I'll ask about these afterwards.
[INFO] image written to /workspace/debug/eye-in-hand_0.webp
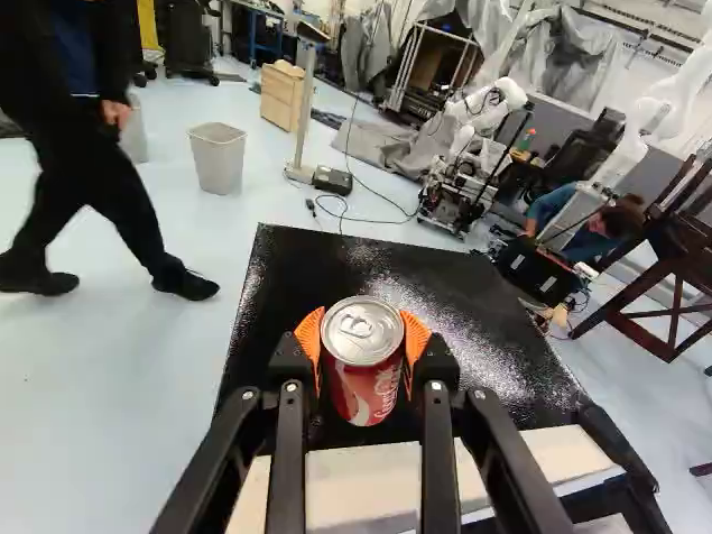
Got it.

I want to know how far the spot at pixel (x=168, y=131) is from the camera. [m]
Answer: The image puts the spot at pixel (x=168, y=131) at a depth of 2.47 m.
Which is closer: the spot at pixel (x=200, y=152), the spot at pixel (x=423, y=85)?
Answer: Weighing the spot at pixel (x=200, y=152) against the spot at pixel (x=423, y=85) for camera distance, the nearer is the spot at pixel (x=200, y=152).
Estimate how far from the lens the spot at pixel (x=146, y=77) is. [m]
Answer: From where the picture was taken, the spot at pixel (x=146, y=77) is about 3.16 m away.
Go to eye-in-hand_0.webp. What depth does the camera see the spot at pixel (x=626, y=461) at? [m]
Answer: The spot at pixel (x=626, y=461) sits 0.27 m from the camera.
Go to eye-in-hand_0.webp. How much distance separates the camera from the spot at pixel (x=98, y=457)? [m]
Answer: Along the camera's viewing axis, the spot at pixel (x=98, y=457) is 0.75 m out.
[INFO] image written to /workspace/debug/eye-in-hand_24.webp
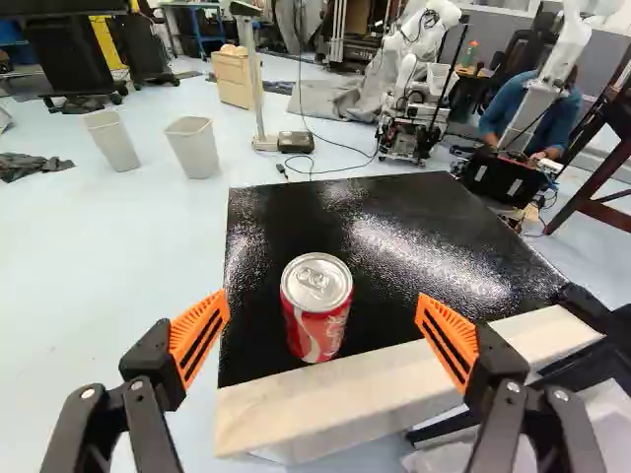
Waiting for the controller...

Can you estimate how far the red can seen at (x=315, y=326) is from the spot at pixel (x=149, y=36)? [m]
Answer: The distance separating the spot at pixel (x=149, y=36) and the red can seen at (x=315, y=326) is roughly 4.98 m.
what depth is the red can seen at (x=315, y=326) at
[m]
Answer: From the viewpoint of this photo, the red can seen at (x=315, y=326) is 0.19 m away.
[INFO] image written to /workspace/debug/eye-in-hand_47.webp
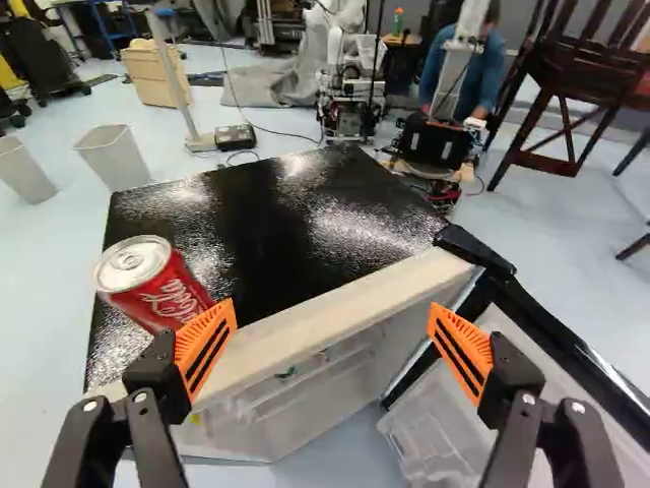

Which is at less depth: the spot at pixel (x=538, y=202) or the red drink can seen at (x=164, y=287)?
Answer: Looking at the spot at pixel (x=538, y=202) and the red drink can seen at (x=164, y=287), the camera sits closer to the red drink can seen at (x=164, y=287).
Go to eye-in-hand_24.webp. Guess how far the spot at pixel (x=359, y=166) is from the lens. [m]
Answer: The depth of the spot at pixel (x=359, y=166) is 2.23 m.
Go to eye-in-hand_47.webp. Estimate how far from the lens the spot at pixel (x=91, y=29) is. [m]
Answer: Judging by eye, the spot at pixel (x=91, y=29) is 4.29 m from the camera.
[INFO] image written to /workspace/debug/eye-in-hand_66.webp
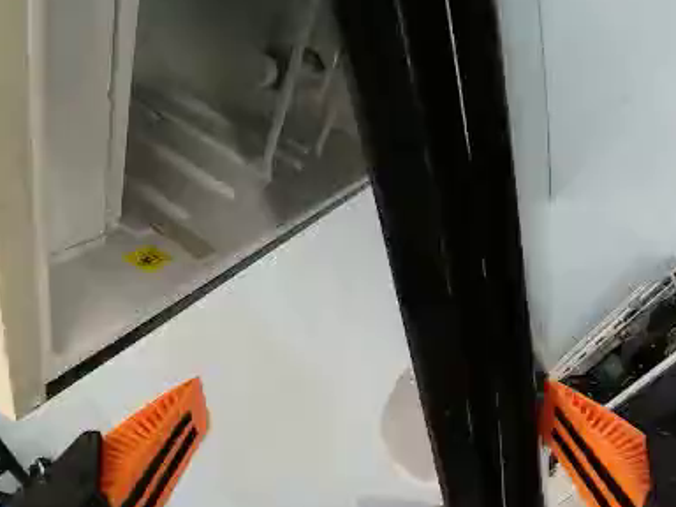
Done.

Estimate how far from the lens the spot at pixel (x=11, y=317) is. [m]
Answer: The spot at pixel (x=11, y=317) lies at roughly 0.24 m from the camera.
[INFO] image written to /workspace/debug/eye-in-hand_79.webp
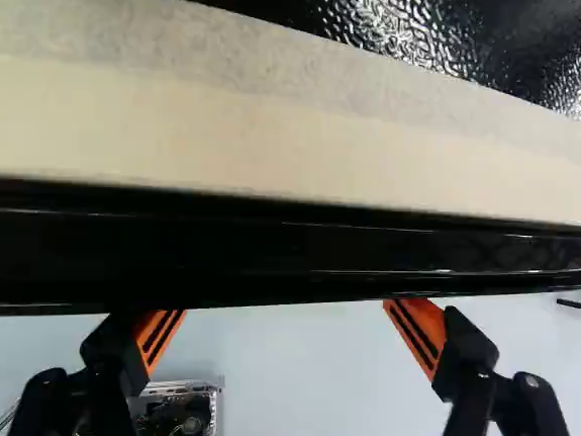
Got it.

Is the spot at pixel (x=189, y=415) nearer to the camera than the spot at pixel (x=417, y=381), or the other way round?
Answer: Comparing the spot at pixel (x=417, y=381) and the spot at pixel (x=189, y=415), the smaller distance from the camera belongs to the spot at pixel (x=189, y=415).
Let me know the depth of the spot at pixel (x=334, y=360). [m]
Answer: The spot at pixel (x=334, y=360) lies at roughly 0.94 m from the camera.
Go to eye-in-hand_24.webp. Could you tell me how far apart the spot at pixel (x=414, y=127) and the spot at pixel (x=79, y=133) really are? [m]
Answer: A straight line from the spot at pixel (x=414, y=127) to the spot at pixel (x=79, y=133) would be 3.37 m long.
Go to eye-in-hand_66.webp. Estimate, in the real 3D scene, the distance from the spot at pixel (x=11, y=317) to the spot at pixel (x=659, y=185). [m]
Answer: Between the spot at pixel (x=11, y=317) and the spot at pixel (x=659, y=185), the distance is 0.93 m.
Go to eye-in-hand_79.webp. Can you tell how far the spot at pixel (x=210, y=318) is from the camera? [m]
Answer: The image puts the spot at pixel (x=210, y=318) at a depth of 0.83 m.
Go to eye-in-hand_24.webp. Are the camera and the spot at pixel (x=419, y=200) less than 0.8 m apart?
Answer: yes
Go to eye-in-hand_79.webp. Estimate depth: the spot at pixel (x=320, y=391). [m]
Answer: The distance between the lens and the spot at pixel (x=320, y=391) is 0.92 m.
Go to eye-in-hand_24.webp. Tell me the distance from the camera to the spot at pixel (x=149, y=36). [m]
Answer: From the lens, the spot at pixel (x=149, y=36) is about 3.24 m away.
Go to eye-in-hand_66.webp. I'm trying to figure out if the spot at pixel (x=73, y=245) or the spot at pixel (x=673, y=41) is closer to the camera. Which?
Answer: Looking at the spot at pixel (x=73, y=245) and the spot at pixel (x=673, y=41), what sits nearer the lens is the spot at pixel (x=73, y=245).
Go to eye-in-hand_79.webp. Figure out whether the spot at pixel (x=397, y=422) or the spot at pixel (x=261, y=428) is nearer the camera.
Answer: Measured from the camera, the closer of the spot at pixel (x=261, y=428) and the spot at pixel (x=397, y=422) is the spot at pixel (x=261, y=428).
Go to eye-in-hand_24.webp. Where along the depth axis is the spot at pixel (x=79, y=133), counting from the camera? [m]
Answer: The camera sees the spot at pixel (x=79, y=133) at a depth of 2.37 m.
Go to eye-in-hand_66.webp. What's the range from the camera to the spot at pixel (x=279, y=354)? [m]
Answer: The estimated depth of the spot at pixel (x=279, y=354) from the camera is 1.33 m.
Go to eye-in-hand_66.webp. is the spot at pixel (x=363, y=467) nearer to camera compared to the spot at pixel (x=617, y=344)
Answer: no
